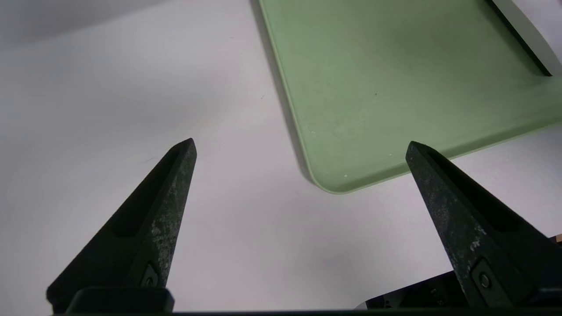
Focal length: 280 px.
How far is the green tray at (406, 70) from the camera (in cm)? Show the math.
Real size ≈ 23.6 cm
Opposite edges: (289, 100), (512, 35)
Apparent size = √((512 - 289)² + (100 - 35)²) = 232 px
Depth = focal length · real size / apparent size = 280 · 23.6 / 232 = 28.5 cm
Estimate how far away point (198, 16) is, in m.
0.258
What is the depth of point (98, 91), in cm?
26.3
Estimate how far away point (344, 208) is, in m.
0.306
